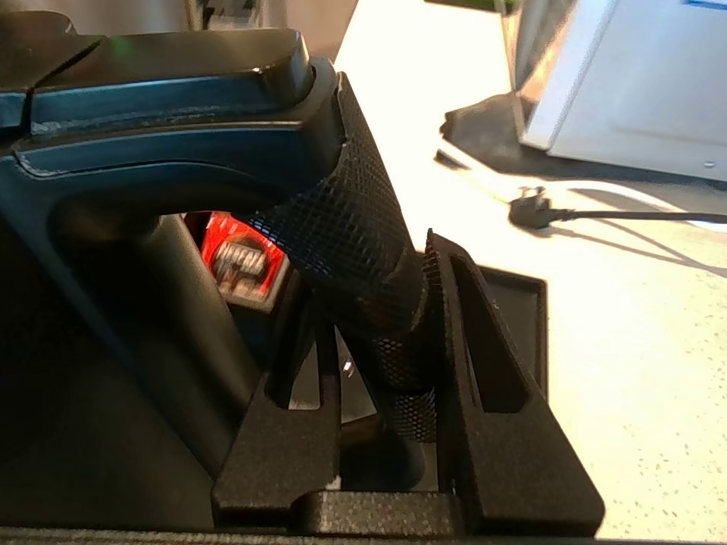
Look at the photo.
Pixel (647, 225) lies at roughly 49 cm from the camera.
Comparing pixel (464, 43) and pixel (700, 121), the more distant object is pixel (464, 43).
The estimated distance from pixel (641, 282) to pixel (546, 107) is 19 cm.
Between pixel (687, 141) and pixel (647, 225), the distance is 9 cm.
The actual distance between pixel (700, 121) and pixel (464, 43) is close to 36 cm.
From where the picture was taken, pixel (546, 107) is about 48 cm away.
